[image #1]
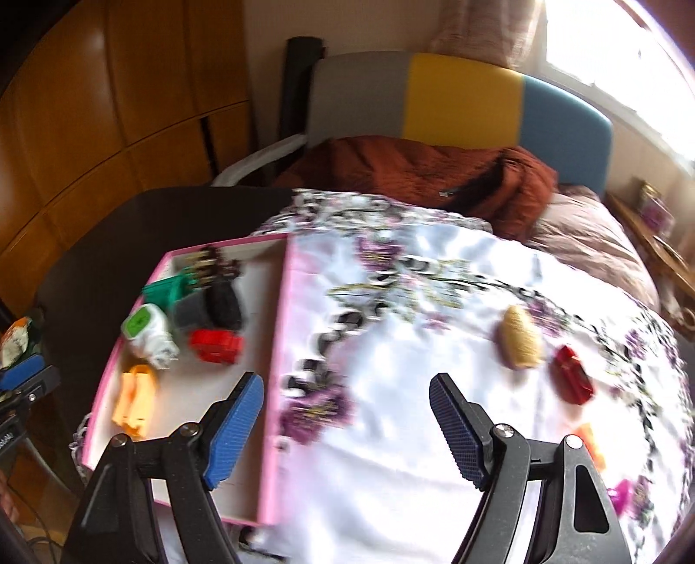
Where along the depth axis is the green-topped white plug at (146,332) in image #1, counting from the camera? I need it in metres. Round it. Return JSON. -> {"result_m": 0.20}
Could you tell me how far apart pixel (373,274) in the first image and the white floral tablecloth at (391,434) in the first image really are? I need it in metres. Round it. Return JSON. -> {"result_m": 0.18}
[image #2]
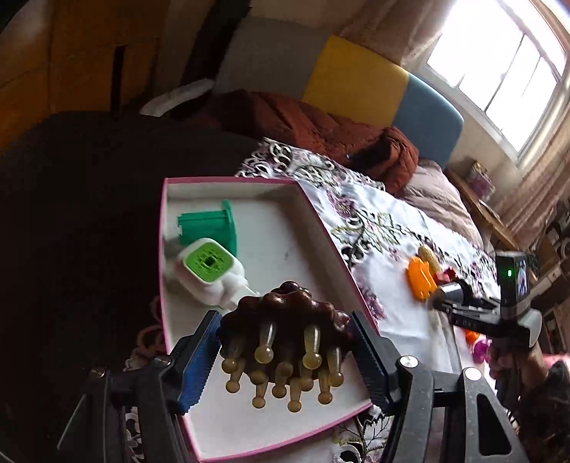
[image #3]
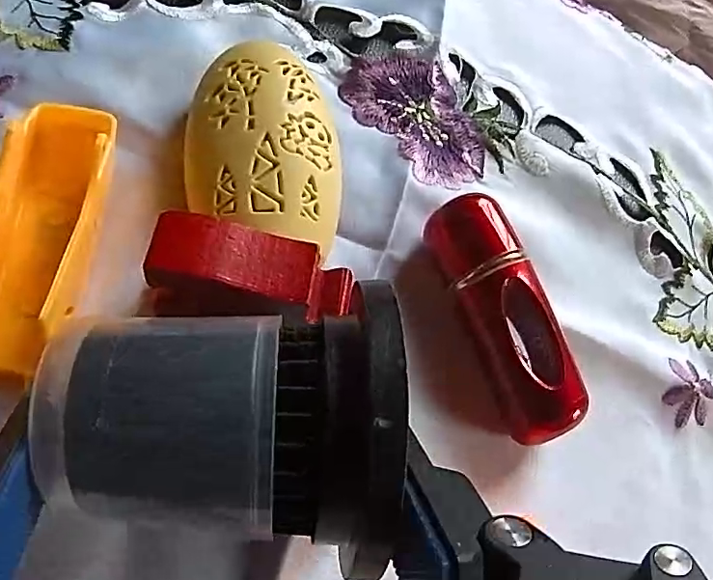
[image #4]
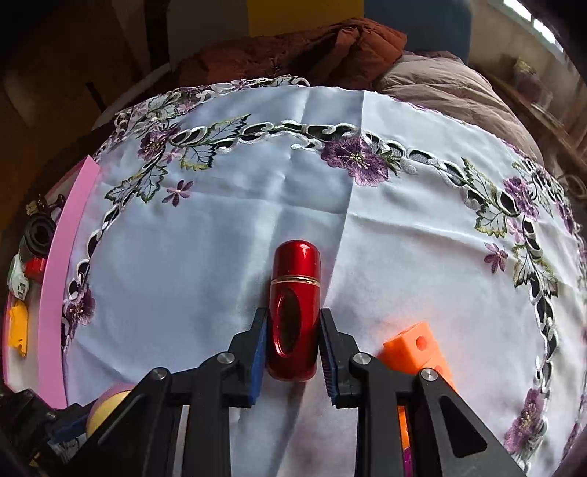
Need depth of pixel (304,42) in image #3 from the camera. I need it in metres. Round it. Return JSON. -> {"result_m": 0.20}
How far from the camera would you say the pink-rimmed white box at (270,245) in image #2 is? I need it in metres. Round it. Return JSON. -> {"result_m": 0.28}
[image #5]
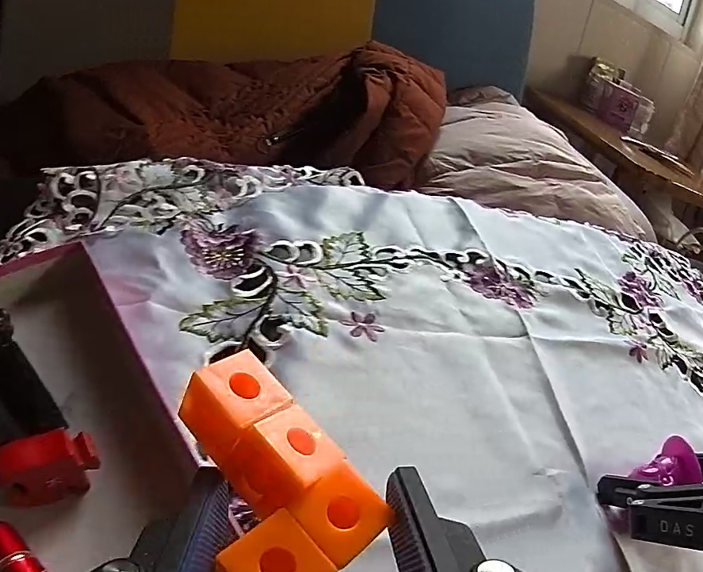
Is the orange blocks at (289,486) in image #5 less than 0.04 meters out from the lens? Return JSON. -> {"result": false}
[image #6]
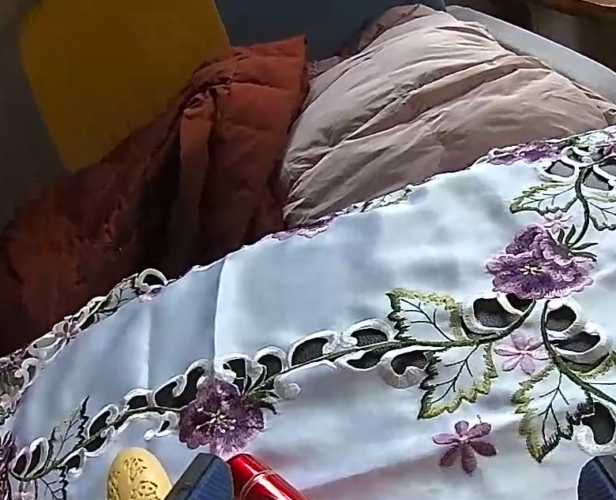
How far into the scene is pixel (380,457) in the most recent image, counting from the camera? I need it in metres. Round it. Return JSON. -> {"result_m": 0.21}
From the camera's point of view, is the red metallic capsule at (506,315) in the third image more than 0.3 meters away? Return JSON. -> {"result": false}
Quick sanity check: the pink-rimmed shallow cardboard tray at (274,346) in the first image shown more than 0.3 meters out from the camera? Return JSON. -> {"result": false}
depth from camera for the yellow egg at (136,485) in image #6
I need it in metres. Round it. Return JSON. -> {"result_m": 0.22}
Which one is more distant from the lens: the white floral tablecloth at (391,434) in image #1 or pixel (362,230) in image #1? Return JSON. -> {"result": "pixel (362,230) in image #1"}
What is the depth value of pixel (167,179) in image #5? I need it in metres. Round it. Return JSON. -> {"result_m": 0.40}
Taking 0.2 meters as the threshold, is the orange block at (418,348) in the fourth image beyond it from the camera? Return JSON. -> {"result": false}
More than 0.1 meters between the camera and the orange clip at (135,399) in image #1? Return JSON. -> {"result": true}
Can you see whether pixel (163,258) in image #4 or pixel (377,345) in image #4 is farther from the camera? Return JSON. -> {"result": "pixel (163,258) in image #4"}
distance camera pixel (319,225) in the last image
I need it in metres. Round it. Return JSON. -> {"result_m": 0.38}
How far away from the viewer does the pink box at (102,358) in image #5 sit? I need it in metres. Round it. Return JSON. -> {"result_m": 0.25}
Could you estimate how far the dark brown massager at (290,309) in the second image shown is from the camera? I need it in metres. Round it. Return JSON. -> {"result_m": 0.08}
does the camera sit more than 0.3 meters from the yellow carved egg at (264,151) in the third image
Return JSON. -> {"result": false}
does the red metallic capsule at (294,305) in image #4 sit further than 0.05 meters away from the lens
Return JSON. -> {"result": true}
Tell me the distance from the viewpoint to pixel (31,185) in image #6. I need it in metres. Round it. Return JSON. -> {"result_m": 0.85}
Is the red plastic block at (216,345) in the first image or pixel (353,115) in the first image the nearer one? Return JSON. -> {"result": "red plastic block at (216,345) in the first image"}
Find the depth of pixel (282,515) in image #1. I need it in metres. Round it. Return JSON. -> {"result_m": 0.14}
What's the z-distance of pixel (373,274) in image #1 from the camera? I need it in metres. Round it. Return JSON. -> {"result_m": 0.31}
